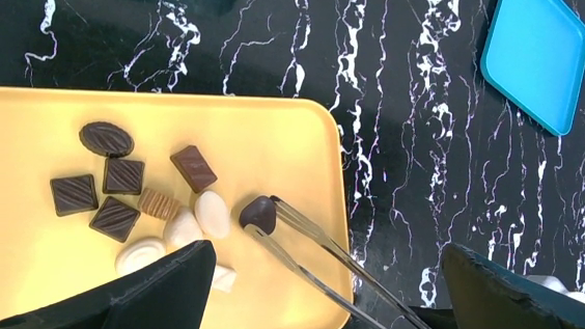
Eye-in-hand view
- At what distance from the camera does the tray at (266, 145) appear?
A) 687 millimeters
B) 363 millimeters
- B
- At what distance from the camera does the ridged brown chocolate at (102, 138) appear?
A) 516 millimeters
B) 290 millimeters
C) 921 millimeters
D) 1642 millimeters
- B
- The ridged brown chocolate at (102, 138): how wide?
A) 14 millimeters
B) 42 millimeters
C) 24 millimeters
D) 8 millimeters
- C
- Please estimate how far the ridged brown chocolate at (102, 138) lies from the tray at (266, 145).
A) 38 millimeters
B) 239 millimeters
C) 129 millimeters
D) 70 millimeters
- C
